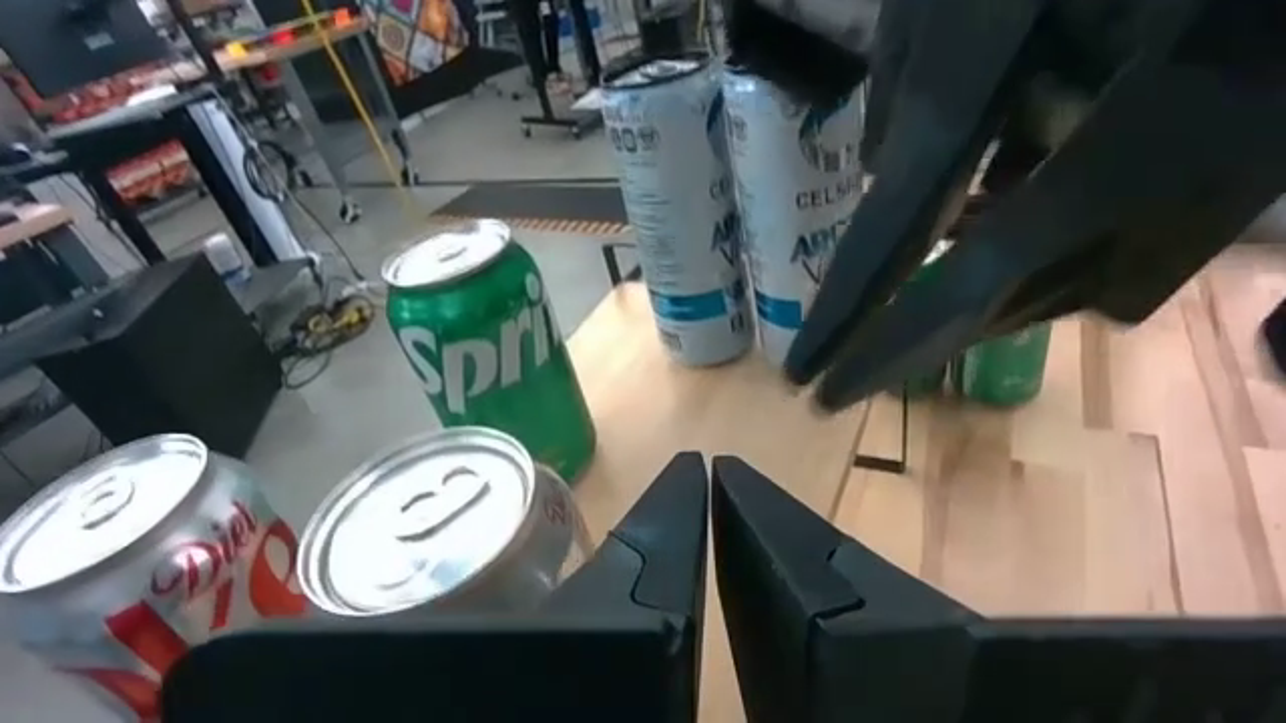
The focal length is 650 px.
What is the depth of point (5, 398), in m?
2.09
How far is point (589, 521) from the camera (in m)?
0.29
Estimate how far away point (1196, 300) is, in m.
0.54
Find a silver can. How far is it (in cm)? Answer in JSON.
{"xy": [664, 101], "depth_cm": 28.1}
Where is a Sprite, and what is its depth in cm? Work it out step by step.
Pixel: (471, 314)
Edge pixels: (422, 386), (561, 337)
Apparent size = sqrt((561 - 422)^2 + (386 - 337)^2) = 147 px
Real size: about 6.0 cm
Depth = focal length * real size / apparent size = 650 * 6.0 / 147 = 26.5 cm
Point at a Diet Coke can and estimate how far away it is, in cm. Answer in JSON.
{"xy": [149, 545], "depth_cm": 16.0}
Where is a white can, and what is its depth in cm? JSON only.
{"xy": [792, 139], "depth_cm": 26.5}
